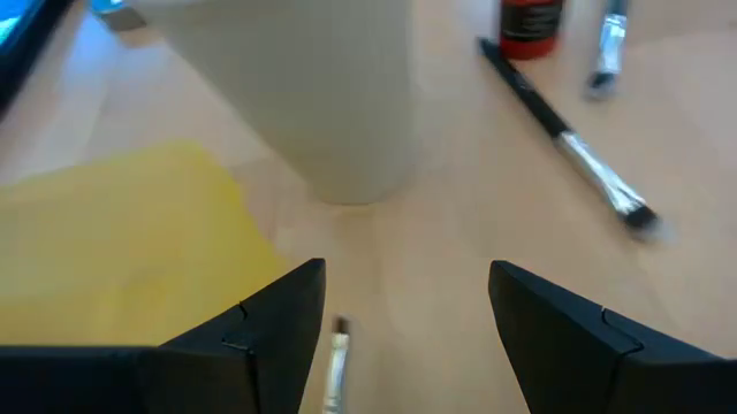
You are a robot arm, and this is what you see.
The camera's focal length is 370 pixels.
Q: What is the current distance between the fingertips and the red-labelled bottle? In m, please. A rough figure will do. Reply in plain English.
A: From the end effector fingertips to the red-labelled bottle it is 0.14 m.
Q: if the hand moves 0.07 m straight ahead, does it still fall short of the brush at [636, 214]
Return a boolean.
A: false
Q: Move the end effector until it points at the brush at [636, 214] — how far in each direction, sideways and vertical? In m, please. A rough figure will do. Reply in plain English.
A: Pointing the fingers straight at the brush at [636, 214] calls for a shift of 0.09 m right and 0.01 m up.
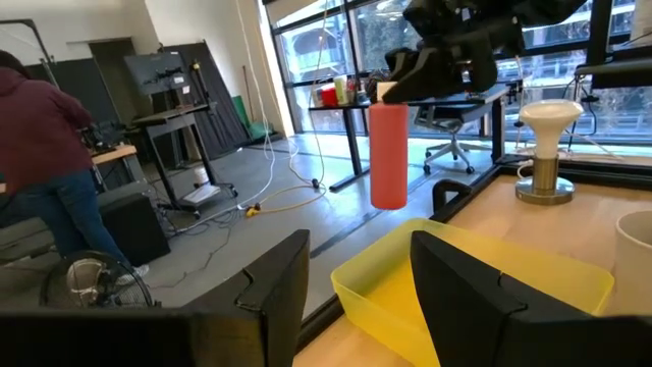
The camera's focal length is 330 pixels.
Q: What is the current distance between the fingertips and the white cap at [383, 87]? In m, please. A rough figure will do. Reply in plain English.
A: From the end effector fingertips to the white cap at [383, 87] it is 0.33 m.
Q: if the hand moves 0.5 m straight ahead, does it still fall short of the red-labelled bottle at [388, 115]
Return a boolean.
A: false
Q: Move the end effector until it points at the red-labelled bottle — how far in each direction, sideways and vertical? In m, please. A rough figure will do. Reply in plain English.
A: Pointing the fingers straight at the red-labelled bottle calls for a shift of 0.06 m right and 0.00 m up.
